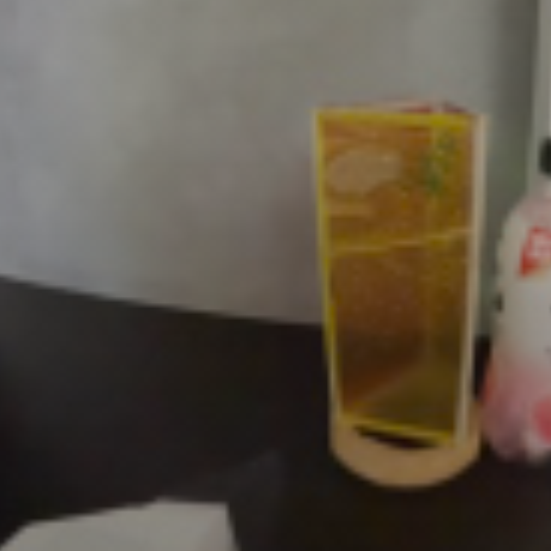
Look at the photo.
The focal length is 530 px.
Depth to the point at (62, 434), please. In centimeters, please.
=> 37 centimeters.
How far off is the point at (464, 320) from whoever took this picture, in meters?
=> 0.26 meters.
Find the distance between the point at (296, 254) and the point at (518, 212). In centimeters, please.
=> 25 centimeters.
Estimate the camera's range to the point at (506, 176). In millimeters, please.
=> 384 millimeters.
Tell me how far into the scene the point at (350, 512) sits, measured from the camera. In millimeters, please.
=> 295 millimeters.
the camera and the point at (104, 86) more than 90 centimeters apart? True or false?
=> False.
